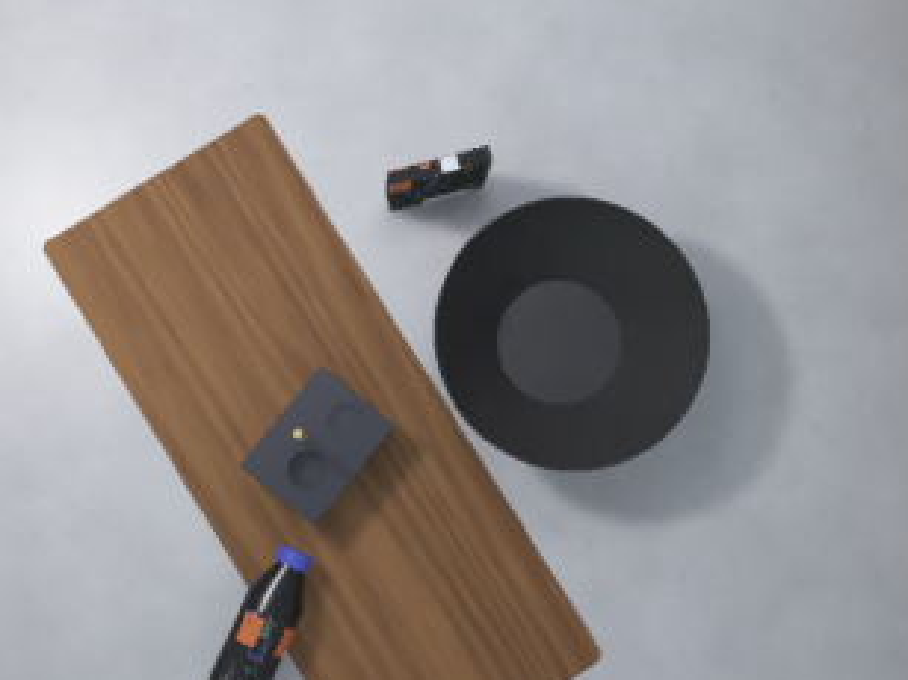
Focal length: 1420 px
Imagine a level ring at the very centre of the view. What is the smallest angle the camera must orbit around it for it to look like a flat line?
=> About 83 degrees.
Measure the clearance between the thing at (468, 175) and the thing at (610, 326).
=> About 0.039 m.
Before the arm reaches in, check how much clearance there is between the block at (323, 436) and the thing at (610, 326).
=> About 0.061 m.
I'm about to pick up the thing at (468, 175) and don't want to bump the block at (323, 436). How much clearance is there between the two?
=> About 0.151 m.
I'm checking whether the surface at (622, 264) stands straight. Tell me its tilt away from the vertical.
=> About 39 degrees.
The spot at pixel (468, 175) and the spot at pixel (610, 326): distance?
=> About 0.186 m.
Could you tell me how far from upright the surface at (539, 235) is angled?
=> About 37 degrees.
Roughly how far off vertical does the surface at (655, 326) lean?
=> About 40 degrees.
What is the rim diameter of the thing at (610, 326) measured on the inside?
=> About 0.225 m.
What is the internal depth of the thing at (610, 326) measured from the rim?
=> About 0.078 m.
